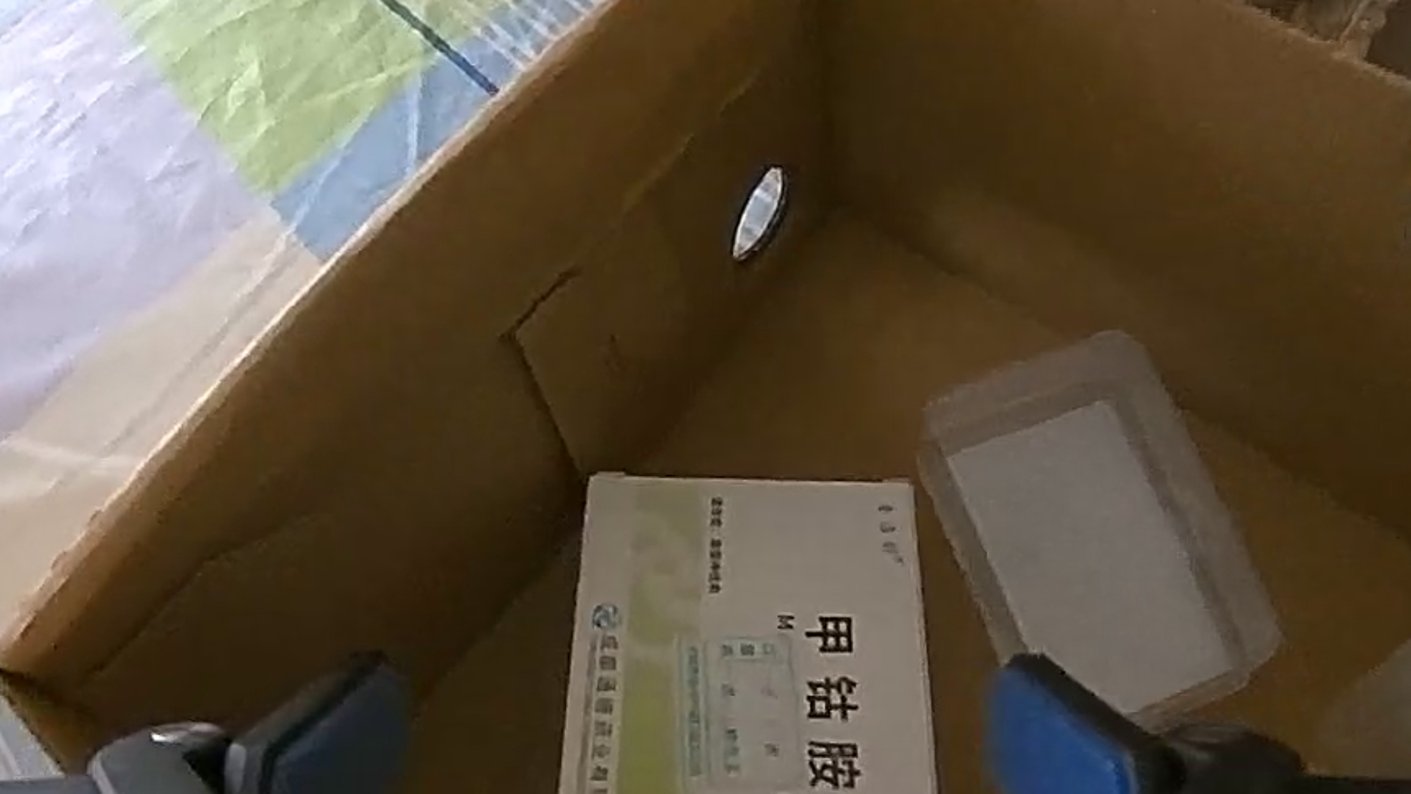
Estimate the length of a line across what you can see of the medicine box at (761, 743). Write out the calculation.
Physical size ~ 7.1 cm
Edge pixels: (562, 739), (934, 748)
Size in pixels = sqrt((934 - 562)**2 + (748 - 739)**2) = 372 px
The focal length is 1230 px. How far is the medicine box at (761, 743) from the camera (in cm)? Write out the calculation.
Depth = focal length * physical size / size in pixels = 1230 * 7.1 / 372 = 23.5 cm
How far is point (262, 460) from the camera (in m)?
0.181
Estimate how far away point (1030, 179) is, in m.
0.265
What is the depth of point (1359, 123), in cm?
18.8
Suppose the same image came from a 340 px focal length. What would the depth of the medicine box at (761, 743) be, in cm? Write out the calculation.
Depth = focal length * physical size / size in pixels = 340 * 7.1 / 372 = 6.5 cm
